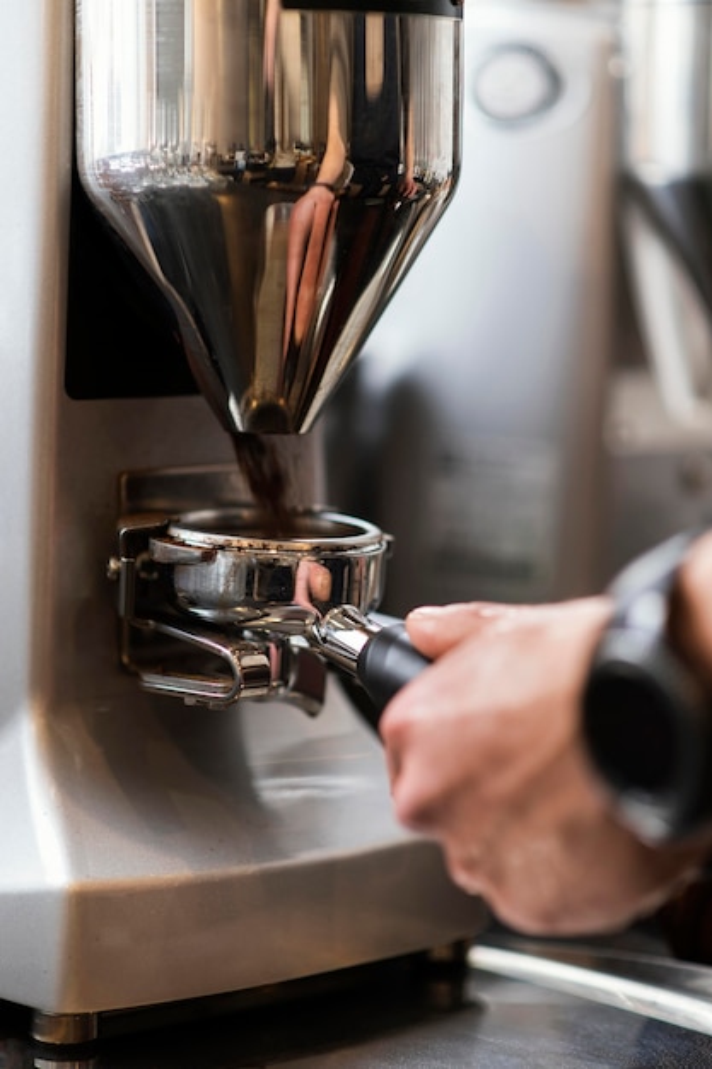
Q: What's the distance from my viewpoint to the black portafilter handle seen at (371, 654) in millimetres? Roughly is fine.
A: 897 mm
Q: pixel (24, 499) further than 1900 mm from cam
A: nope
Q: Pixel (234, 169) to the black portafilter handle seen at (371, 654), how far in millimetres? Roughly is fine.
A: 159 mm
